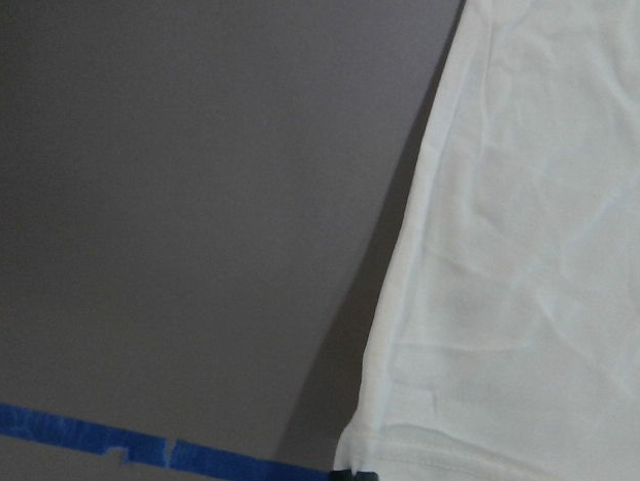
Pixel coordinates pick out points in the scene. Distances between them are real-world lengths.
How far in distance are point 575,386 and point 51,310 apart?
208mm

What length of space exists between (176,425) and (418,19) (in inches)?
6.94

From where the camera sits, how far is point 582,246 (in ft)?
0.67

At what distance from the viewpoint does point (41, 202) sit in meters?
0.16

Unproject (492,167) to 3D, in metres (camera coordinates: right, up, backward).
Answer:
(0.070, 0.029, -0.194)

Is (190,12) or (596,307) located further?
(596,307)

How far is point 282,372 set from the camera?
17.7 cm

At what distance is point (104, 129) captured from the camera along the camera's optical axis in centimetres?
16.1

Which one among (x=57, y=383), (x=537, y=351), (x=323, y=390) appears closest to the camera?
(x=57, y=383)

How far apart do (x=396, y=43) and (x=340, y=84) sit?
28 millimetres

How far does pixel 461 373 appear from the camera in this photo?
193mm

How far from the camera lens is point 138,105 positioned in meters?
0.16

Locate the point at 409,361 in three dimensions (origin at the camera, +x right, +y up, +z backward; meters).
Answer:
(0.035, -0.047, -0.187)

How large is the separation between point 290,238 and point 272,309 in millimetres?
26

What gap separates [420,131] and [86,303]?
137mm

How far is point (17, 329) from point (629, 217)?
0.800 ft

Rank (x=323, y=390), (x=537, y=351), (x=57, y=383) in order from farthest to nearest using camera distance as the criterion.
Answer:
1. (x=537, y=351)
2. (x=323, y=390)
3. (x=57, y=383)

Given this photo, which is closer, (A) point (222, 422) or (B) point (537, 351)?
(A) point (222, 422)

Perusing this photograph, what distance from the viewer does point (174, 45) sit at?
166 millimetres

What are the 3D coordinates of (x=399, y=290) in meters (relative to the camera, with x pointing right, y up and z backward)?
(0.031, -0.019, -0.186)

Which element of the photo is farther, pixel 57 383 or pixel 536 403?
pixel 536 403

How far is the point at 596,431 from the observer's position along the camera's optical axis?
20.9 centimetres

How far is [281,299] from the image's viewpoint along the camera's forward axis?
176mm
